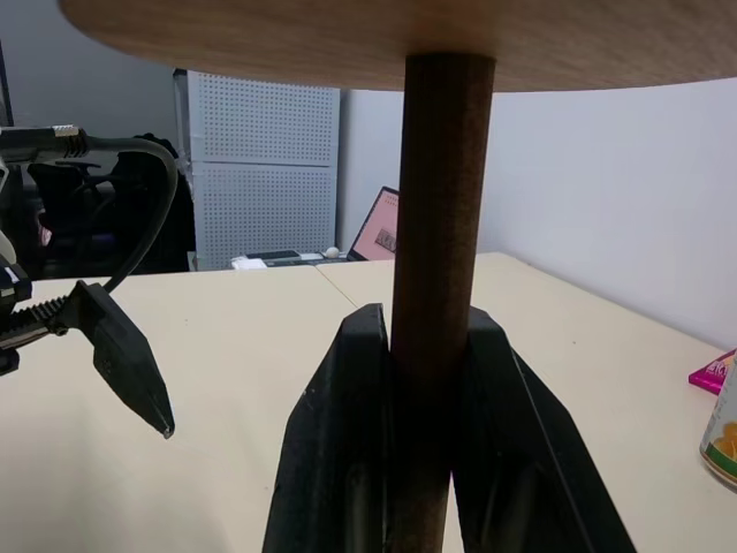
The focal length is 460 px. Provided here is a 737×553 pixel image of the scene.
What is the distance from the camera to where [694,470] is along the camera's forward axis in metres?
0.306

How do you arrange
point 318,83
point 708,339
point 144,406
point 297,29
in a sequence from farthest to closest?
point 708,339
point 144,406
point 318,83
point 297,29

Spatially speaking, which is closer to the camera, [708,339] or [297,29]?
[297,29]

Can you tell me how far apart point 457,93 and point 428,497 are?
2.56 inches

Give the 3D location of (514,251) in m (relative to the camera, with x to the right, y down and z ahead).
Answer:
(0.265, -0.043, 0.794)

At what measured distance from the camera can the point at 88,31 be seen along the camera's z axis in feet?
0.201

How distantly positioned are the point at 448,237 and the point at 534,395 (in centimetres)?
2.6

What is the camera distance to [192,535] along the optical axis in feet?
0.779

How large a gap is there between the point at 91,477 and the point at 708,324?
0.650m

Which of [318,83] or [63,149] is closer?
[318,83]

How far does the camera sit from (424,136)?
0.220 feet

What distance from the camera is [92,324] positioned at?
181 millimetres

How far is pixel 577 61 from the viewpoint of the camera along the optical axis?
6.8 centimetres

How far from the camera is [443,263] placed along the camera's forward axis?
69 millimetres

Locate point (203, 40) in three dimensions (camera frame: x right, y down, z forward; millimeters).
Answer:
(-23, -34, 66)

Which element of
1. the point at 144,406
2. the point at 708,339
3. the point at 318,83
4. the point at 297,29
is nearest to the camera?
the point at 297,29

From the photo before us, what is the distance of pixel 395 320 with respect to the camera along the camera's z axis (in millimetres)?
74

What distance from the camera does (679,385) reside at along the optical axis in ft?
1.372

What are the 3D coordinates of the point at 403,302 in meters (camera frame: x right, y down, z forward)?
(0.006, 0.004, 0.072)

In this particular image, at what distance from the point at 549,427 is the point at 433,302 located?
24mm

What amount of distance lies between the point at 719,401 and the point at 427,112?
0.378 metres

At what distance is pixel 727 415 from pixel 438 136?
370 mm

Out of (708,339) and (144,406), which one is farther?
(708,339)
